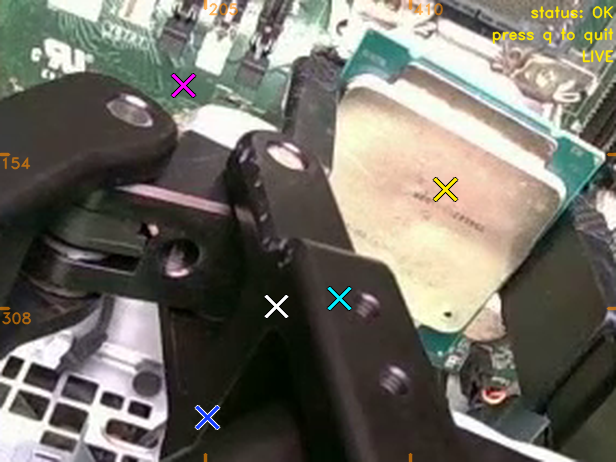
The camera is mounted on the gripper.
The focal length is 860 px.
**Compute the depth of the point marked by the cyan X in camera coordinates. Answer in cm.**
The camera is 8.7 centimetres from the point marked by the cyan X.

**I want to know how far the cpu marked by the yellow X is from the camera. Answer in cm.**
It's about 14.6 centimetres away.

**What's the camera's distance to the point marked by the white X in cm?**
Maybe 9.2 centimetres.

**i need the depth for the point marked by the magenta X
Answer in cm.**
The depth is 23.8 centimetres.

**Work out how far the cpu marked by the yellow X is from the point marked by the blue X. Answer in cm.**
Somewhere around 6.4 centimetres.

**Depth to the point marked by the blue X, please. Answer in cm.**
Estimated at 10.1 centimetres.

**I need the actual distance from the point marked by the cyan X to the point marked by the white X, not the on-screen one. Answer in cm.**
I get 0.8 centimetres.

